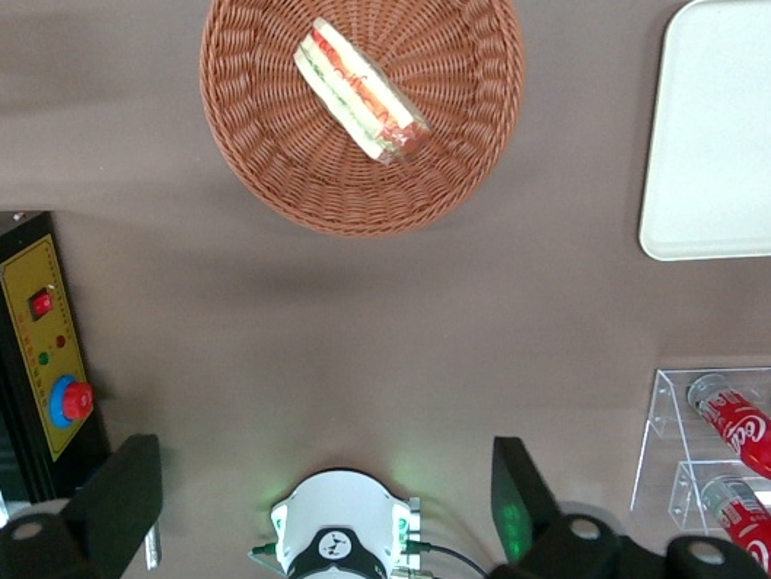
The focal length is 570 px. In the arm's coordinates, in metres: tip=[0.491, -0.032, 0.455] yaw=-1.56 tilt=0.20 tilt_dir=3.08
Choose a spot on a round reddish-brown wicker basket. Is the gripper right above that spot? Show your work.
Round reddish-brown wicker basket: pixel (267, 142)
Where the gripper would land: (363, 160)
Gap right in the image ~ -0.097 m
Gap up in the image ~ 0.021 m
Image right, in the arm's axes = (cos(yaw), sin(yaw)) = (cos(-1.56), sin(-1.56)) = (0.011, -1.000)
Image up, in the arm's axes = (-sin(yaw), cos(yaw)) = (1.000, 0.011)
Move = gap right * image right + gap up * image up = -0.097 * (0.011, -1.000) + 0.021 * (1.000, 0.011) = (0.020, 0.097) m
Goal = tip + move = (0.491, -0.032) + (0.020, 0.097) = (0.511, 0.065) m
Length of the move = sqrt(0.020**2 + 0.097**2) = 0.099 m
Lined up (within 0.02 m)? 0.099 >= 0.02, so no
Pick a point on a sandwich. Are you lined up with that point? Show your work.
Sandwich: pixel (357, 91)
Where the gripper would land: (363, 160)
Gap right in the image ~ -0.002 m
Gap up in the image ~ 0.074 m
Image right, in the arm's axes = (cos(yaw), sin(yaw)) = (cos(-1.56), sin(-1.56)) = (0.011, -1.000)
Image up, in the arm's axes = (-sin(yaw), cos(yaw)) = (1.000, 0.011)
Move = gap right * image right + gap up * image up = -0.002 * (0.011, -1.000) + 0.074 * (1.000, 0.011) = (0.074, 0.003) m
Goal = tip + move = (0.491, -0.032) + (0.074, 0.003) = (0.565, -0.029) m
Length of the move = sqrt(0.074**2 + 0.003**2) = 0.074 m
Lined up (within 0.02 m)? 0.074 >= 0.02, so no
